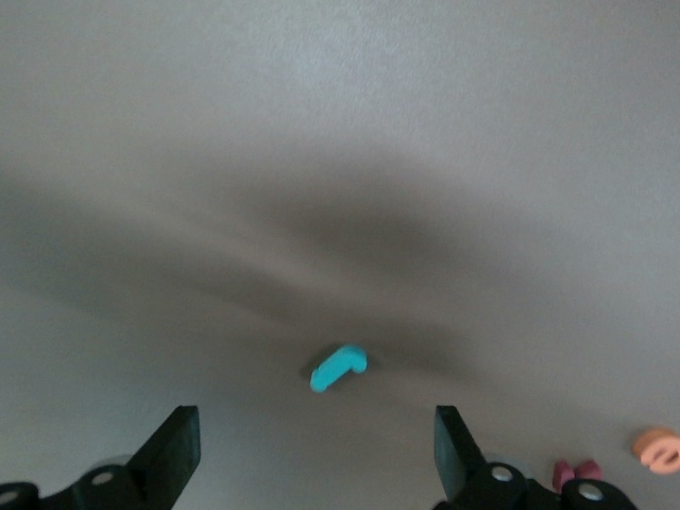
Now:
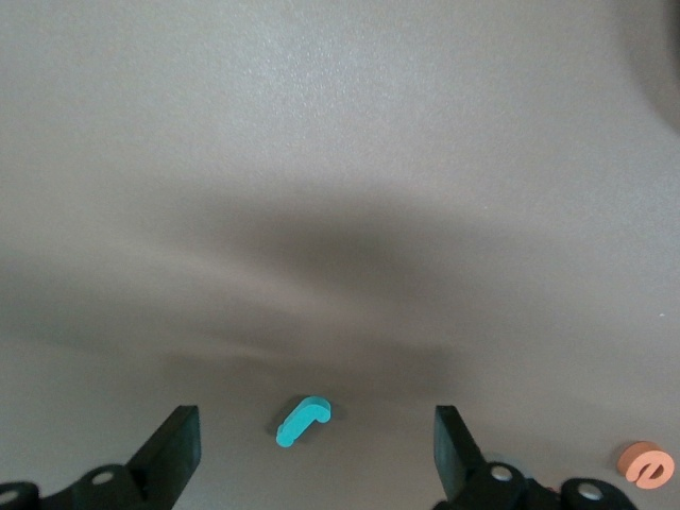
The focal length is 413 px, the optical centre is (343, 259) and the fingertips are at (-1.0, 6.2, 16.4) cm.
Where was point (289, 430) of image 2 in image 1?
[324, 376]
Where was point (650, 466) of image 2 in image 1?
[665, 453]
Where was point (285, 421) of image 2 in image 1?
[320, 367]
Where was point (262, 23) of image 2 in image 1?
out of view
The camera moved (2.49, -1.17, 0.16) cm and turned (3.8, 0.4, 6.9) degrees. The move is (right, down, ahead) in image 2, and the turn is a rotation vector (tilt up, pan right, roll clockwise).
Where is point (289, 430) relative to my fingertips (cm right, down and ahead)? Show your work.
Match in image 1: (324, 376)
Lens distortion: small
Without the rotation = (324, 376) rotated by (-3.8, -0.4, -6.9) degrees = (337, 408)
Parallax in x = 337 − 289 = 48 px
Pixels from centre = 337 − 343 = -6 px
Depth = (focal length × move right − pixels from centre × move ahead) / parallax = (413 × 2.49 − (-6) × 0.16) / 48 = (1028.37 − (-0.96)) / 48 = 1029.33 / 48 = 21.4 cm
Right of the camera = (x − centre x) × depth / focal length = (289 − 343) × 21.4 / 413 = -2.8 cm
Down from the camera = (y − centre y) × depth / focal length = (430 − 259) × 21.4 / 413 = 8.9 cm
Offset = (right, down, depth) − fingertips = (-2.8, 8.9, 21.4) − (-1.0, 6.2, 16.4) = (-1.8, 2.7, 5.0) cm
If I closed now, would that point be between the fingertips? no
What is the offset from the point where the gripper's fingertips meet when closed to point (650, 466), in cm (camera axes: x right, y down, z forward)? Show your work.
Match in image 1: (665, 453)
Lens distortion: small
Without the rotation = (665, 453) rotated by (-3.8, -0.4, -6.9) degrees = (693, 445)
Parallax in x = 693 − 650 = 43 px
Pixels from centre = 693 − 343 = 350 px
Depth = (focal length × move right − pixels from centre × move ahead) / parallax = (413 × 2.49 − 350 × 0.16) / 43 = (1028.37 − 56) / 43 = 972.37 / 43 = 22.6 cm
Right of the camera ≈ 17.0 cm
Down from the camera ≈ 11.4 cm
Offset = (right, down, depth) − fingertips = (17.0, 11.4, 22.6) − (-1.0, 6.2, 16.4) = (18.0, 5.2, 6.2) cm
If I closed now, would that point be between the fingertips? no
